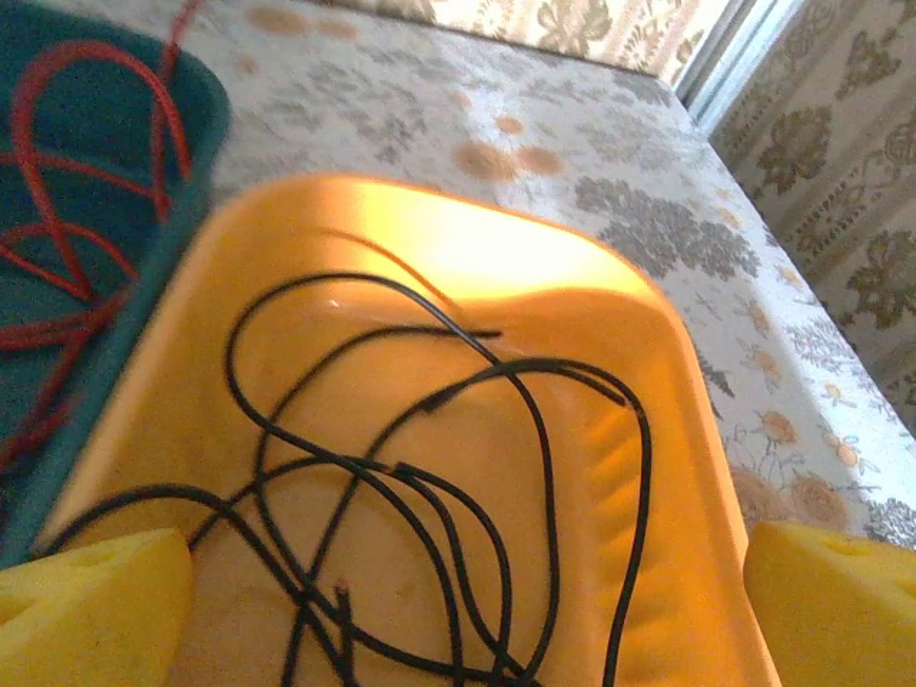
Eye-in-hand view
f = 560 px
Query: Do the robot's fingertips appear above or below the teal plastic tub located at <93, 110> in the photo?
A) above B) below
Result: B
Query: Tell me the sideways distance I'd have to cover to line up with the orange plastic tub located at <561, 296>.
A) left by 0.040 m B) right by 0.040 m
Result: B
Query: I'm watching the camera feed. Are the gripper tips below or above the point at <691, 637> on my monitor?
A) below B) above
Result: B
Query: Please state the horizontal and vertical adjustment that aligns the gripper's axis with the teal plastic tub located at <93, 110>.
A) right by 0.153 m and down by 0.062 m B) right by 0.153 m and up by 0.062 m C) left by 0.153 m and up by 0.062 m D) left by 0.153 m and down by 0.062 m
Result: C
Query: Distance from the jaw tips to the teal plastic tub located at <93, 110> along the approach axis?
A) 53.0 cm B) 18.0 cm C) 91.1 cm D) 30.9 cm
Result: B
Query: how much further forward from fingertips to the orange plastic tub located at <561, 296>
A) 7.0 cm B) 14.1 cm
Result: B
